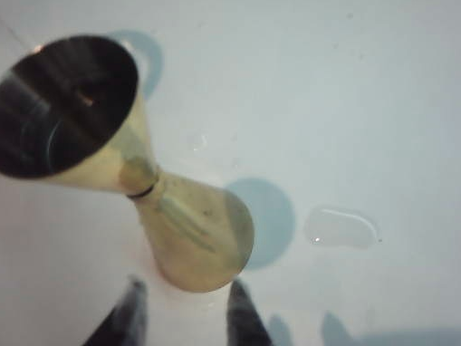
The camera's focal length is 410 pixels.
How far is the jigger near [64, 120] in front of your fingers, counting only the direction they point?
about 3.9 centimeters
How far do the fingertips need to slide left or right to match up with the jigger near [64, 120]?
left by 3.9 centimeters
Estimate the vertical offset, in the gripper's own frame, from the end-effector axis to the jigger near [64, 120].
up by 2.1 centimeters
